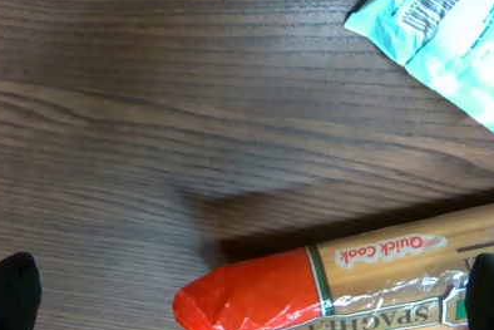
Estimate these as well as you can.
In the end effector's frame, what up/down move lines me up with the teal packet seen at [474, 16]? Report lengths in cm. 4.3 centimeters up
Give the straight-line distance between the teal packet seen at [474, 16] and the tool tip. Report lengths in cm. approx. 13.7 centimeters
